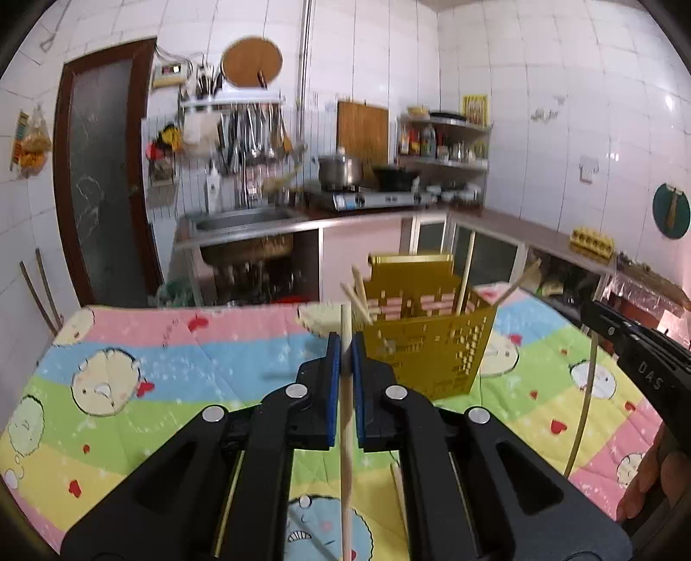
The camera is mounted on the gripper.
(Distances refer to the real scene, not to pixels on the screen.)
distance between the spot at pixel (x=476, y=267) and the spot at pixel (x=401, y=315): 1.39 meters
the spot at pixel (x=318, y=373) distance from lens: 0.09 meters
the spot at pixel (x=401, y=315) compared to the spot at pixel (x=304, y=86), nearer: The spot at pixel (x=401, y=315)
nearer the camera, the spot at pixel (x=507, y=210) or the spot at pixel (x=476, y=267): The spot at pixel (x=476, y=267)
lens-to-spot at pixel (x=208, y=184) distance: 1.25 meters
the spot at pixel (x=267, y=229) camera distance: 1.00 meters
